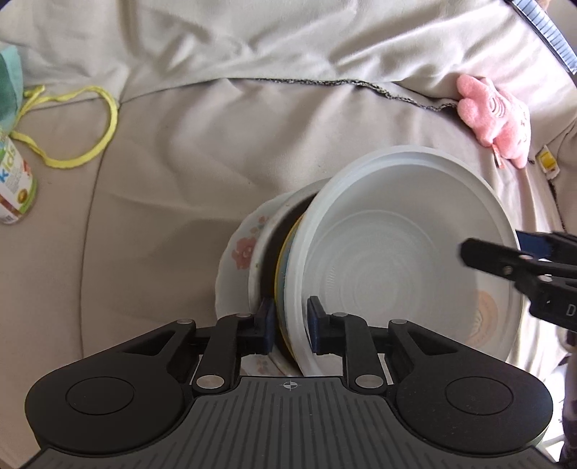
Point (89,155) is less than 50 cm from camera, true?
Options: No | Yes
Yes
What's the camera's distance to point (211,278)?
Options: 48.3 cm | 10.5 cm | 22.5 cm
22.5 cm
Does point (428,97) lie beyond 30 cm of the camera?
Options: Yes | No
Yes
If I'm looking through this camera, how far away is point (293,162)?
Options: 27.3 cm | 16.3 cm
27.3 cm
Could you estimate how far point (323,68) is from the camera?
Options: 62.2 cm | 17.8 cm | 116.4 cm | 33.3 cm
33.3 cm
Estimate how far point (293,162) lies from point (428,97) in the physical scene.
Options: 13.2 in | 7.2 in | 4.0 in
13.2 in
